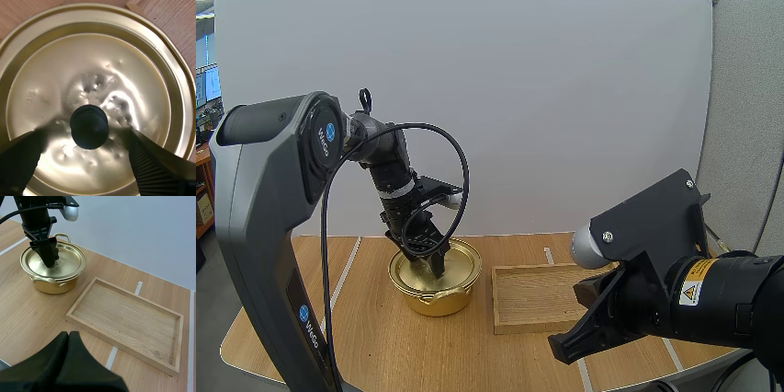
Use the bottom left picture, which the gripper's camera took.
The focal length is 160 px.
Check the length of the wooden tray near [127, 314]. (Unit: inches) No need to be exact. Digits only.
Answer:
10
